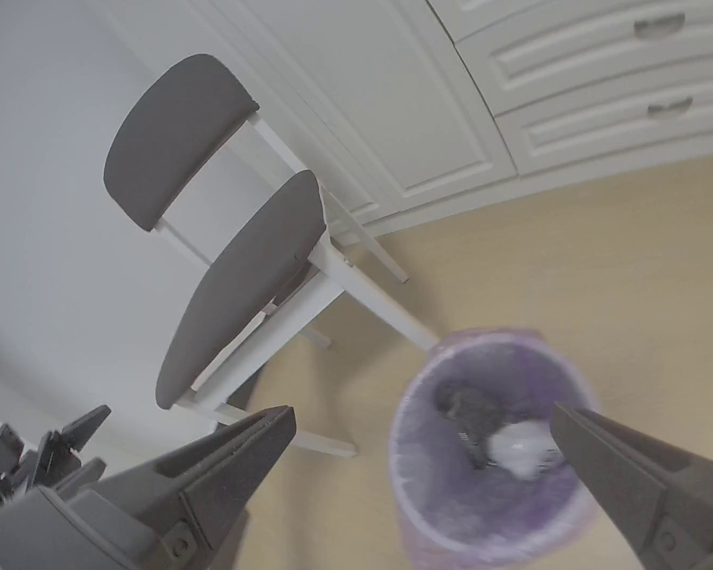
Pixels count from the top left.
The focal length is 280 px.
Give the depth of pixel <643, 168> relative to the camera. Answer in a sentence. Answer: The distance from the camera to pixel <643, 168> is 417 mm.
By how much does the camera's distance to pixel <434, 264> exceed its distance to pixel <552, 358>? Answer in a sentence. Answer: Behind pixel <552, 358>, at a greater camera distance, sits pixel <434, 264>, by 557 mm.
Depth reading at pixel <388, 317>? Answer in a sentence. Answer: The camera sees pixel <388, 317> at a depth of 383 mm.
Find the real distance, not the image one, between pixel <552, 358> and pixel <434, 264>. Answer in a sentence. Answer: Between pixel <552, 358> and pixel <434, 264>, the distance is 574 mm.
